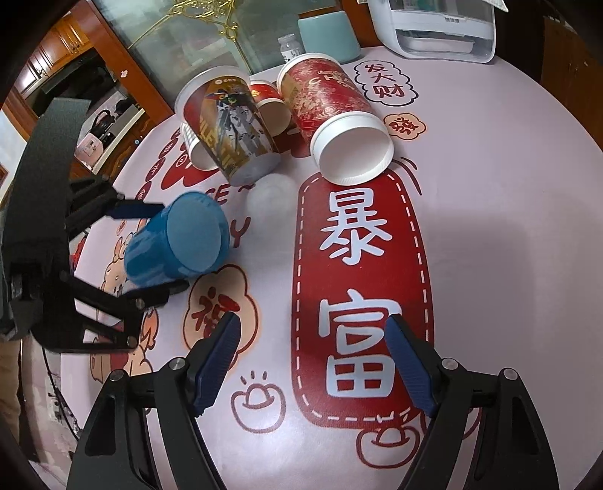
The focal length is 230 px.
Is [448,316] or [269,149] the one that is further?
[269,149]

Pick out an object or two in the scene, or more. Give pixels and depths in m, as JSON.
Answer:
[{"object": "printed tablecloth", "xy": [490, 226], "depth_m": 0.141}]

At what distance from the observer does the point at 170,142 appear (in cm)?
40.5

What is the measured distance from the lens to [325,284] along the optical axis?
0.533 ft

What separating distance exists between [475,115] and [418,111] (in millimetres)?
79

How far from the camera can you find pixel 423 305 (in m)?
0.136

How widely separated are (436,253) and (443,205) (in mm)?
44

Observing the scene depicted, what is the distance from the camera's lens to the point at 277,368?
0.479 ft

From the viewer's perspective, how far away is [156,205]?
171mm

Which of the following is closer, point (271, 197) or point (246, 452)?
point (246, 452)

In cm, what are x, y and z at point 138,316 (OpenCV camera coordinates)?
(-11.9, 4.0, 12.3)

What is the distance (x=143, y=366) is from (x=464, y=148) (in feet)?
1.323

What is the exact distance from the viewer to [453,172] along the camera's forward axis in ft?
0.559

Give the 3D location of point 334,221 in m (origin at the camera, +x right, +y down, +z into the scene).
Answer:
(0.018, -0.030, 0.183)

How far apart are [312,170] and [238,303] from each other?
142 mm

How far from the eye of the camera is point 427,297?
13.7 centimetres

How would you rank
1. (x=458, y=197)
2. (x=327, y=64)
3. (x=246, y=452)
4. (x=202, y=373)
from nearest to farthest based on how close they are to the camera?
(x=202, y=373) → (x=246, y=452) → (x=458, y=197) → (x=327, y=64)

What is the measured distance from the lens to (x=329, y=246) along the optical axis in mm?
174
